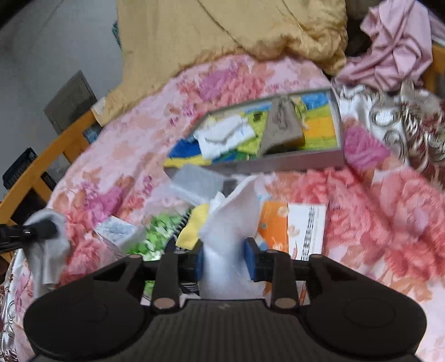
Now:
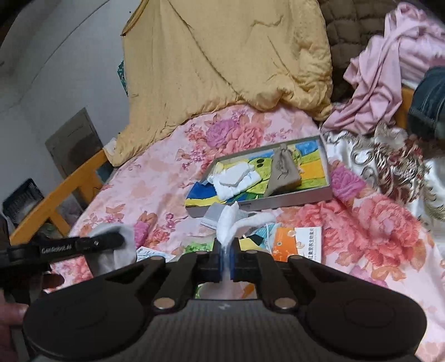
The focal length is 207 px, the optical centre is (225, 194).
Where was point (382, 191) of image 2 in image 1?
[411, 165]
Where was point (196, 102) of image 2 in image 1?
[190, 52]
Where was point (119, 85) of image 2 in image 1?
[115, 45]
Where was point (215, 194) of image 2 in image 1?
[199, 153]
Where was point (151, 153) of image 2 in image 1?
[140, 109]
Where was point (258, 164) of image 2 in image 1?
[254, 118]
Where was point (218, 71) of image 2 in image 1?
[215, 20]
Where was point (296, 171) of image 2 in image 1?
[298, 127]
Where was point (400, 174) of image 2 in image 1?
[438, 146]
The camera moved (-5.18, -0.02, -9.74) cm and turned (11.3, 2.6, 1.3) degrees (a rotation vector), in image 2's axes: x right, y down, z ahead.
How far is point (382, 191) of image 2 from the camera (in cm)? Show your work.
Match in image 1: (411, 165)
Lens distortion: too large to triangulate
Depth by eye ≈ 29.8 cm
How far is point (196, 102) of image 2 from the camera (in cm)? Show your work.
Match in image 1: (190, 52)
Lens distortion: too large to triangulate
Depth by eye ≈ 84.5 cm
